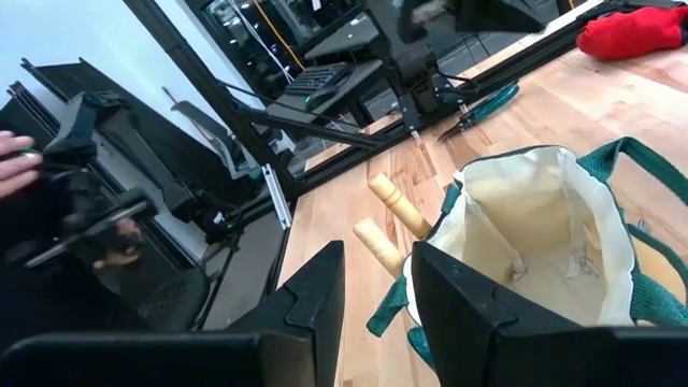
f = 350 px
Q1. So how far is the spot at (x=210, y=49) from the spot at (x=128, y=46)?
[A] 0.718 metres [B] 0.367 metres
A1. A

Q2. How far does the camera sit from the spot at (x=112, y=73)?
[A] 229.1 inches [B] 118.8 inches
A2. B

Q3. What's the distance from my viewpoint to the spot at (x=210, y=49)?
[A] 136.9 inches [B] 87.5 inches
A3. A

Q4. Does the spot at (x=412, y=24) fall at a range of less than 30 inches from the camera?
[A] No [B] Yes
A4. B

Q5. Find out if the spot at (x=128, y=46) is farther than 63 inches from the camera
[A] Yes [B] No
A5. A

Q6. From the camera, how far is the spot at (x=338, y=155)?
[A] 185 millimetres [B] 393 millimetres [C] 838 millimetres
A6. C

